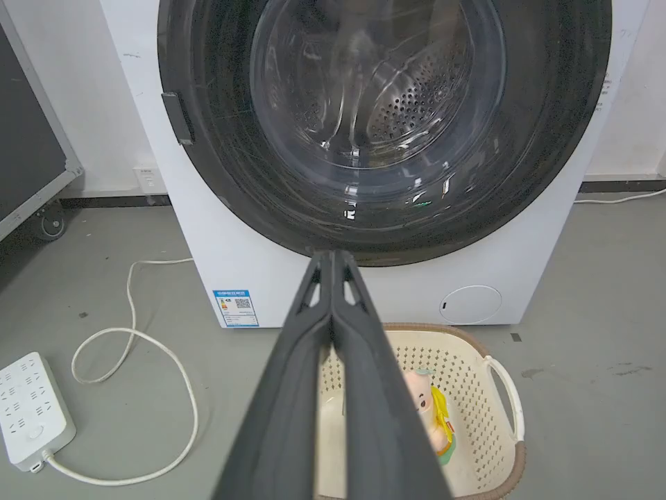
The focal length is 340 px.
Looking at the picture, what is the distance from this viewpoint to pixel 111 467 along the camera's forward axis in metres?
0.545

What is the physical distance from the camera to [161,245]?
3.322 ft

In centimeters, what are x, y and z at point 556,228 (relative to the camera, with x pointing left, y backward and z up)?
(-34.6, -51.4, 3.4)

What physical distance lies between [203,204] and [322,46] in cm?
28.0

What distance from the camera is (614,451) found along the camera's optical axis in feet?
1.664

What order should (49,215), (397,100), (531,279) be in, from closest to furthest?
1. (397,100)
2. (531,279)
3. (49,215)

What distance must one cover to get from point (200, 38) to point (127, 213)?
100.0 cm

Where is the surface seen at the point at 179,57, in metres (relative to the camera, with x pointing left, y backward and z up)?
(0.169, -0.365, 0.211)

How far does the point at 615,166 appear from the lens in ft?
3.312

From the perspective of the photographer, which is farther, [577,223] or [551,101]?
[577,223]

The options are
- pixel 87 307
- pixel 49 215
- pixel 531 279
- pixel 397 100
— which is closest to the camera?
pixel 397 100

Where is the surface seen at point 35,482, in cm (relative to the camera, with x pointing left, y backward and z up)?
(47.9, -53.3, -37.6)

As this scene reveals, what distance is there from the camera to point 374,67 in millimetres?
425

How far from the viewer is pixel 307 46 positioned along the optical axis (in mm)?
406

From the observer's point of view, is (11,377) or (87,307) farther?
(87,307)

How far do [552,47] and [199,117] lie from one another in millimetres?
404

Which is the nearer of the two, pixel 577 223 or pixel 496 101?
pixel 496 101

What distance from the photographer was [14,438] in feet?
1.844

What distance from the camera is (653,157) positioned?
981 millimetres

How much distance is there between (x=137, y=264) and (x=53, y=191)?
1.226 ft

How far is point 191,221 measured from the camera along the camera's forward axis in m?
0.536

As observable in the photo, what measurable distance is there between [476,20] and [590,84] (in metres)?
0.142

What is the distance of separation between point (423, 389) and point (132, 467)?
1.568ft
